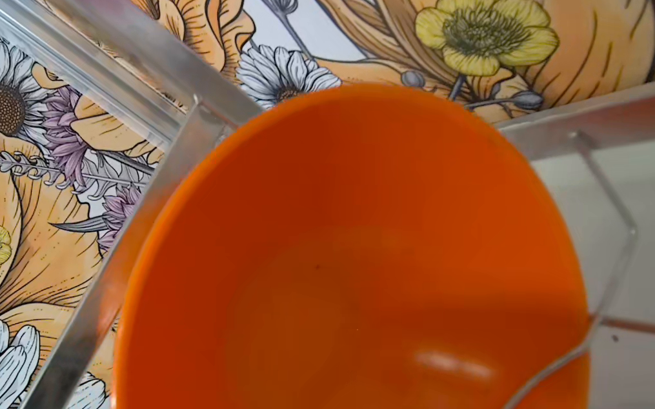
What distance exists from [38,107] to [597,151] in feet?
1.662

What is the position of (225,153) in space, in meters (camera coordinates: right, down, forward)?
(-0.020, -0.009, 0.084)

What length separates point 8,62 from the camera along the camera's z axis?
440 millimetres

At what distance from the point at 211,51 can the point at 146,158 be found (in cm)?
19.9

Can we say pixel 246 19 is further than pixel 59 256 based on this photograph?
No

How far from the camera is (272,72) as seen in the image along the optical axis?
1.231 feet

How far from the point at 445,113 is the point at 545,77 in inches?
7.48

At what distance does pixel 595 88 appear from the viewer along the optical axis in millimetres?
271

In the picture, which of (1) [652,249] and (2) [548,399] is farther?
(1) [652,249]

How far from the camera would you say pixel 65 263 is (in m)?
0.458

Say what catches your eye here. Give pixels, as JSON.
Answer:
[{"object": "orange bowl", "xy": [347, 324]}]

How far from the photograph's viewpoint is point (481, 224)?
12.5cm

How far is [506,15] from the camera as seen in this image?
253mm

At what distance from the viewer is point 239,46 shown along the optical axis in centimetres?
36.3

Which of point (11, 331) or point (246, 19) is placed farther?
point (11, 331)

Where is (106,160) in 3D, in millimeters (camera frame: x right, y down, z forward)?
(-271, -53, 494)

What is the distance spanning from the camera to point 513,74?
0.283 m

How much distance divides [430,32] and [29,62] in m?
0.435
